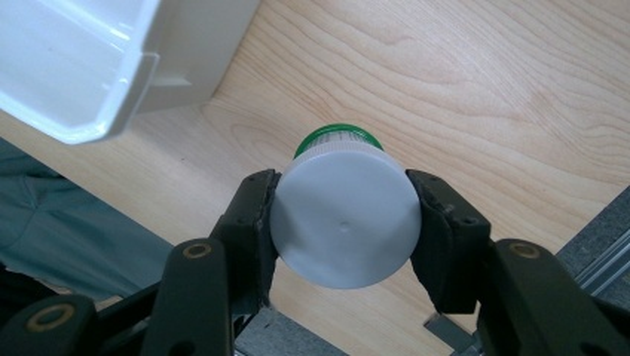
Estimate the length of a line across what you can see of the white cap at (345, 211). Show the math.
Real span: about 4.1 cm
Endpoints: (345, 141), (345, 288)
Span in pixels = 288 - 141 = 147 px
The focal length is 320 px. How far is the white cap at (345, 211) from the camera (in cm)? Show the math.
Depth = focal length * real span / span in pixels = 320 * 4.1 / 147 = 8.9 cm
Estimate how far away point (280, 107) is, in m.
0.251
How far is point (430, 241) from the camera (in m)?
0.082
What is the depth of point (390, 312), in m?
0.291
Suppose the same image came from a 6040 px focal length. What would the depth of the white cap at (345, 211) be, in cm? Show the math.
Depth = focal length * real span / span in pixels = 6040 * 4.1 / 147 = 168.5 cm
